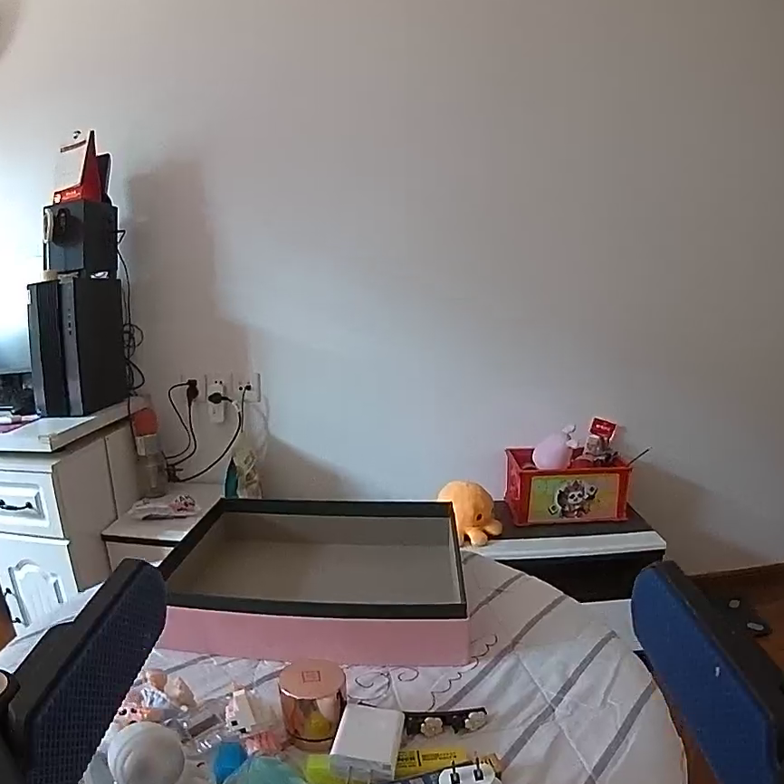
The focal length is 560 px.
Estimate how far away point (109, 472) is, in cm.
135.8
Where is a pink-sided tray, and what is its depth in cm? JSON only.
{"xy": [277, 581], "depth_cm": 55.3}
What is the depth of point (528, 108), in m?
1.463
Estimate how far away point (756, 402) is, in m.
1.594
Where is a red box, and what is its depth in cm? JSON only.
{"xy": [584, 492], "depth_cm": 143.7}
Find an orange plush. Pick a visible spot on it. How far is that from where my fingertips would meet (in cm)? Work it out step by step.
Where the fingertips would meet: pixel (399, 561), depth ~ 12.9 cm
Orange plush: pixel (473, 504), depth ~ 136.8 cm
Ahead = object depth - fingertip depth = 136.8 - 12.9 = 123.9 cm
Right of the fingertips ~ 19.5 cm
Down from the fingertips ~ 20.5 cm
Total distance = sqrt(ahead**2 + right**2 + down**2) = sqrt(123.9**2 + 19.5**2 + 20.5**2) = 127.1 cm
